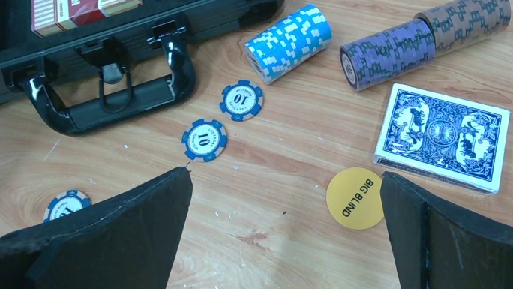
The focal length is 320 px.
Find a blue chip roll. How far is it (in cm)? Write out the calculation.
Location: (297, 37)
Opposite edges: (276, 23), (302, 62)
Span in pixels = sqrt((302 - 276)^2 + (62 - 23)^2) = 47 px
Real span: about 3.8 cm
Distance = focal length * real span / span in pixels = 320 * 3.8 / 47 = 25.9 cm
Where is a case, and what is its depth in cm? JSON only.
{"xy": [32, 63], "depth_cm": 26.8}
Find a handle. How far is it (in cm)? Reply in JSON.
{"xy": [156, 94], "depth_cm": 27.9}
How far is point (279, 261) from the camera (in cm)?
24.0
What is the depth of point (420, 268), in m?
0.10
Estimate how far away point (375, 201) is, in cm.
24.6
